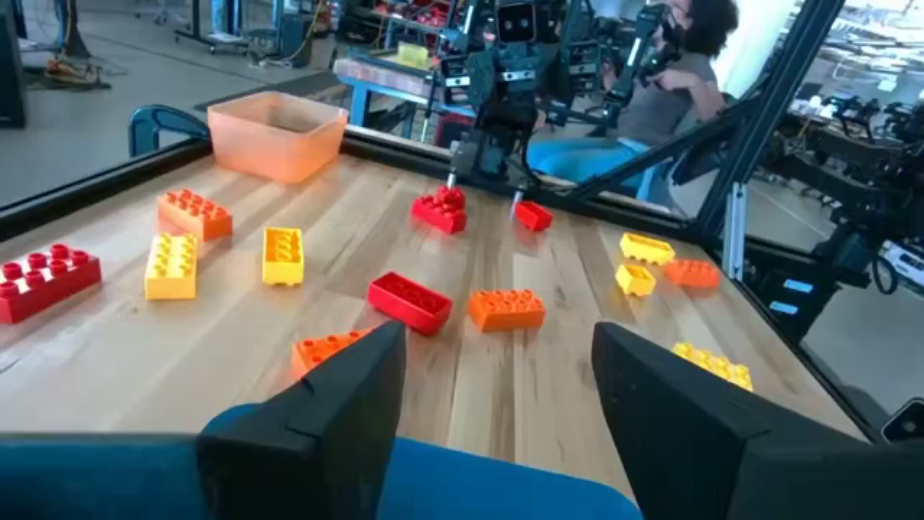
If the yellow block at column 171, row 260 were picked up and set down at the orange two-by-four block at column 501, row 309, which way would it have moved across the image: left or right?
A. left B. right
B. right
Is the orange two-by-four block at column 501, row 309 skinnier than 4.8 centimetres?
A. No B. Yes
B. Yes
The red block at column 59, row 272 is the target. Which way does the orange two-by-four block at column 501, row 309 have to move in the image to reach it, right or left?
A. left B. right
A. left
